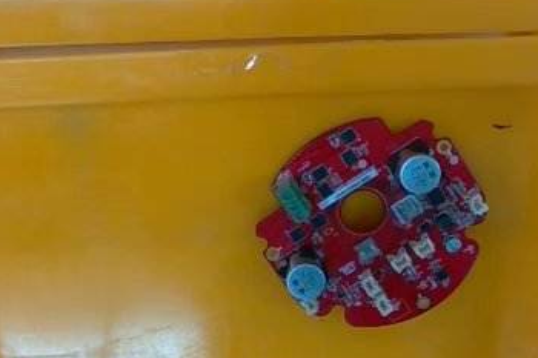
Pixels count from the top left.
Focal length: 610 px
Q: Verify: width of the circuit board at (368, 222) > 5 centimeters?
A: yes
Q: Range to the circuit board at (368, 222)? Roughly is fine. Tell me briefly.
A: Relative to the camera, the circuit board at (368, 222) sits at a depth of 0.26 meters.
